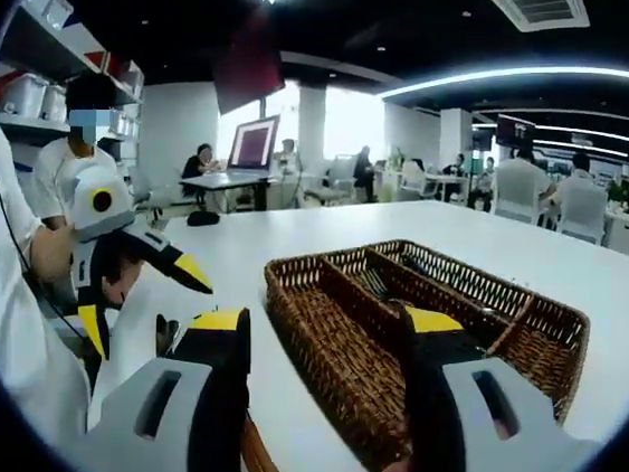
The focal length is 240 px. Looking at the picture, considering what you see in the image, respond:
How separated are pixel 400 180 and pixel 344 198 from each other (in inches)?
46.34

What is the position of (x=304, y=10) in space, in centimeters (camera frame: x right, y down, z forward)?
(-15.2, -270.4, 189.6)

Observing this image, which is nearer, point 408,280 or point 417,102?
point 408,280

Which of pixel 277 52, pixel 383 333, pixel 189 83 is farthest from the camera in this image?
pixel 189 83

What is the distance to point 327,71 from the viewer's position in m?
3.947

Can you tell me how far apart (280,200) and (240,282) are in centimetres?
235.2

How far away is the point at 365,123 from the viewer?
14.975 ft

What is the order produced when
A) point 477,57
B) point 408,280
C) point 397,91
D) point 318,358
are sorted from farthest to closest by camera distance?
1. point 397,91
2. point 477,57
3. point 408,280
4. point 318,358

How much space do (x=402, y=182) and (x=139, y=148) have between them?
4.308 metres

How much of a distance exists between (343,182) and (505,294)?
2830 millimetres

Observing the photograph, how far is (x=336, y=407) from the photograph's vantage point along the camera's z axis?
14.1 centimetres

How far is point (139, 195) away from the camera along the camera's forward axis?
2.556 meters

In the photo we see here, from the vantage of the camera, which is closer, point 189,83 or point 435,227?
point 435,227

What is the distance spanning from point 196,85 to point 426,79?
4.215m

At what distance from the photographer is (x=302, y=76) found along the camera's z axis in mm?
3840

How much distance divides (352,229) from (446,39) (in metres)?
3.370

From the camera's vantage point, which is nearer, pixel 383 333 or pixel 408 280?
pixel 383 333

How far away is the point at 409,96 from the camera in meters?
4.425

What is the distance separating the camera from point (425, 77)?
11.019ft

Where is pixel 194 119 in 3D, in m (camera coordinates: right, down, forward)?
(-2.048, -1.910, 3.284)

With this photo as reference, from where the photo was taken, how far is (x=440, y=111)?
4.692m

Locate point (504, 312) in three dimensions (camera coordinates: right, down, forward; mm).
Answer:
(246, 110, 226)

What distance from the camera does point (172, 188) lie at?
314.0 centimetres
